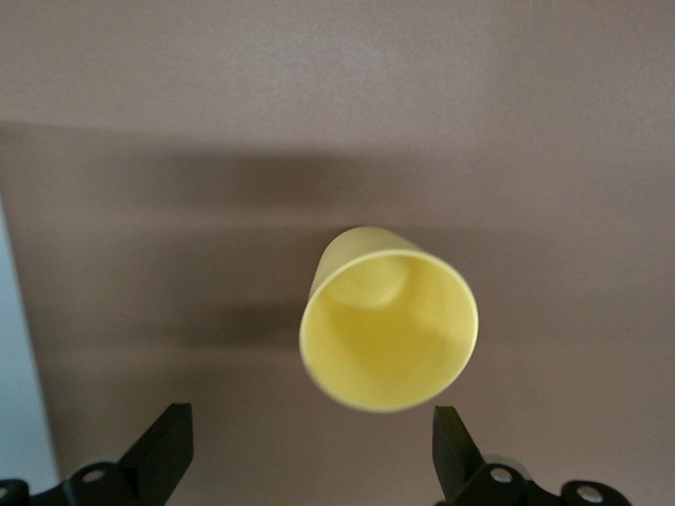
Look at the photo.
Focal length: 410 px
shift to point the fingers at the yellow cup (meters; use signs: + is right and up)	(+0.040, +0.016)
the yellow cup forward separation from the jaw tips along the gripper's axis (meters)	0.080
